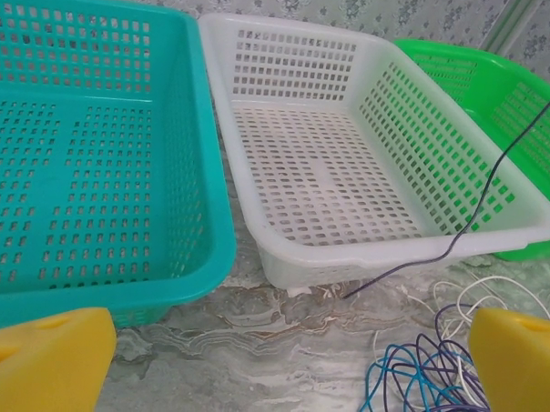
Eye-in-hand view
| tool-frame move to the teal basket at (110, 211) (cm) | 15.6 left, 7.5 down, 20.1 forward |
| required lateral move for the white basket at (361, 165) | right |
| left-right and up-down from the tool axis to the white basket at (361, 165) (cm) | 8.7 right, 8.6 down |
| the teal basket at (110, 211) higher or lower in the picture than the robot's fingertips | higher |
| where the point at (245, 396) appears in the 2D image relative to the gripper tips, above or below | below |
